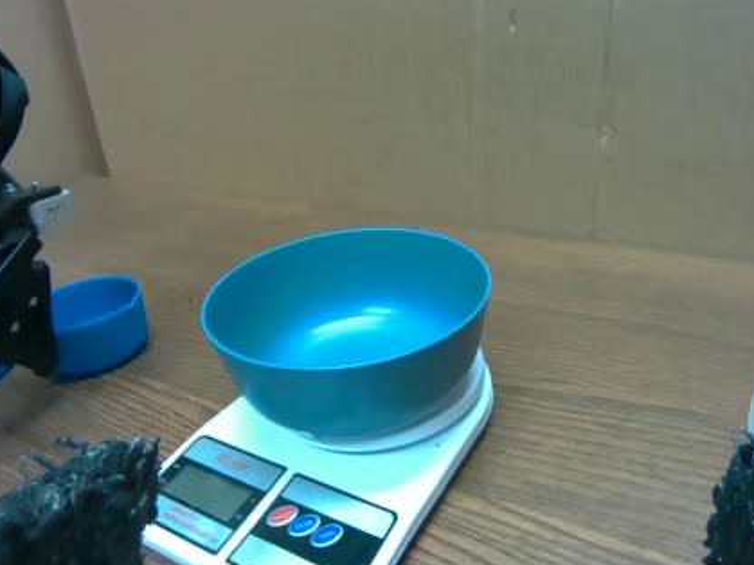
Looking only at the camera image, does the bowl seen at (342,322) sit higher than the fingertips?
Yes.
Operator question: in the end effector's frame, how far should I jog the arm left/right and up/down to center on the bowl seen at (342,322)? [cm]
7.3 cm left; 14.3 cm down.
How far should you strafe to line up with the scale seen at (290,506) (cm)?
8.0 cm left.
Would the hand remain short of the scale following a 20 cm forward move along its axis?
No.
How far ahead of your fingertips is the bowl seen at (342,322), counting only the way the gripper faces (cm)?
Approximately 28.6 cm.
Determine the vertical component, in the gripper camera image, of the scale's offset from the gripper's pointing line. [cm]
17.1 cm down.
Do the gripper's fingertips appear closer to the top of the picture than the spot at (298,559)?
Yes.
